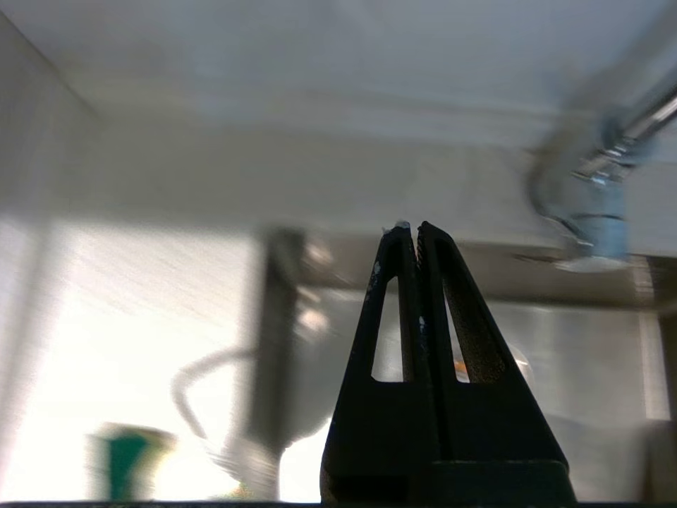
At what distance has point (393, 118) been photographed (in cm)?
40.3

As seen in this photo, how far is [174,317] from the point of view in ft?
1.255

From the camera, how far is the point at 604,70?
0.330 m

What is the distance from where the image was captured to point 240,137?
42.0cm

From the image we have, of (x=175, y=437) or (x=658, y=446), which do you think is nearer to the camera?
(x=175, y=437)

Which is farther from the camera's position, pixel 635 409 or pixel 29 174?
pixel 635 409

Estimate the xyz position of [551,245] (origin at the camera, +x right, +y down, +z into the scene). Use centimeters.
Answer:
(19.2, -0.8, 39.6)

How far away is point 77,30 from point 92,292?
0.195 meters

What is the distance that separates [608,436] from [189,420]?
0.517 m

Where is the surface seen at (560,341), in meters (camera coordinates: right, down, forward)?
(0.291, 0.114, 0.573)

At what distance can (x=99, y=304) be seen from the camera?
1.255 feet

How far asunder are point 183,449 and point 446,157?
12.97 inches

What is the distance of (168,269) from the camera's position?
0.391 meters

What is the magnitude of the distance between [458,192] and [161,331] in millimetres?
277

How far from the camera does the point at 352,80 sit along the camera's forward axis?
0.365 m

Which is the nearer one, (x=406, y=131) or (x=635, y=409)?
(x=406, y=131)

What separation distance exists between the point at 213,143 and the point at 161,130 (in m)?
0.046

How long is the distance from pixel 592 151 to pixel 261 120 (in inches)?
10.71

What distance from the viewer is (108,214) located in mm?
400

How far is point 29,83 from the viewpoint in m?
0.380

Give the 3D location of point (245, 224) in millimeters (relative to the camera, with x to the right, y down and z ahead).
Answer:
(-78, -25, 401)
